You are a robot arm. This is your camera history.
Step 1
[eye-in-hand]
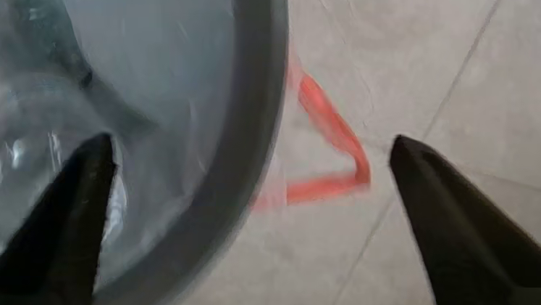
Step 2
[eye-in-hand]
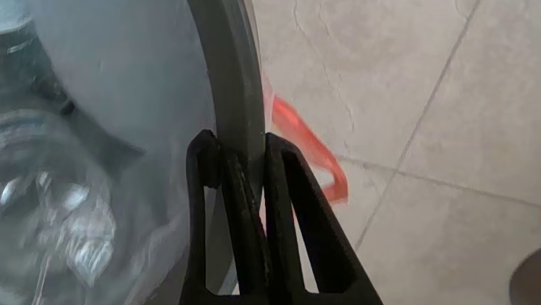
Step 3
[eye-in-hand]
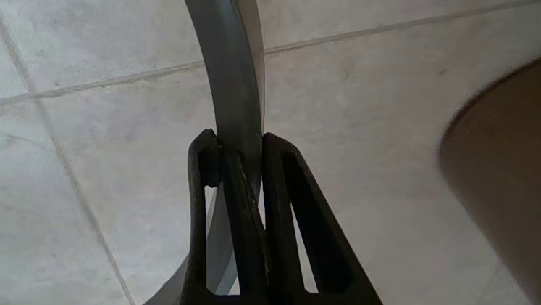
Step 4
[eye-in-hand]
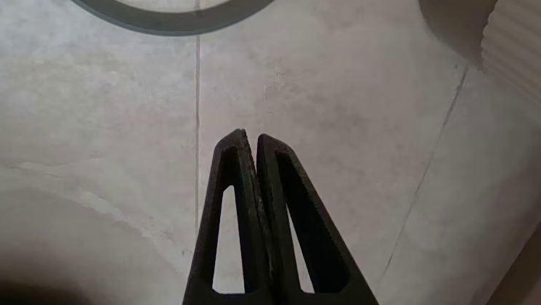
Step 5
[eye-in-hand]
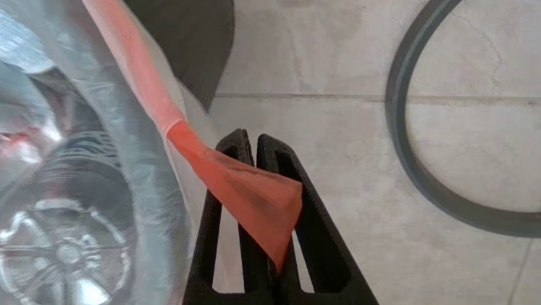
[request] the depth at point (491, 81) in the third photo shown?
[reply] 27.6 cm.
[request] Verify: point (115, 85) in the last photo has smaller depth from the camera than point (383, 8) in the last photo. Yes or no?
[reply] Yes.
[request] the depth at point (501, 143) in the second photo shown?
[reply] 51.2 cm.
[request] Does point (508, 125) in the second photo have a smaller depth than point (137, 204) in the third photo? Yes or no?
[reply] No.
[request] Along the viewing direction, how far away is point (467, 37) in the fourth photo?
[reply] 43.1 cm.
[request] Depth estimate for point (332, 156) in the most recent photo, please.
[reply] 44.0 cm.
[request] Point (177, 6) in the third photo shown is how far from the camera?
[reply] 19.2 cm.
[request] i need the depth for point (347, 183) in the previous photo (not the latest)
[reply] 60.2 cm.
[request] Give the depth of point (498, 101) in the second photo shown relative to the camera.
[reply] 48.8 cm.
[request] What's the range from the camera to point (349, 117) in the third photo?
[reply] 26.8 cm.
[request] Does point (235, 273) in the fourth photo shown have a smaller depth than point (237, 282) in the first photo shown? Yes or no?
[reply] No.
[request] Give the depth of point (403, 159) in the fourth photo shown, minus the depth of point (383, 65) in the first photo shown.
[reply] 16.9 cm.
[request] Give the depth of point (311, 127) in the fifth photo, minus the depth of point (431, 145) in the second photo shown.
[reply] -6.8 cm.
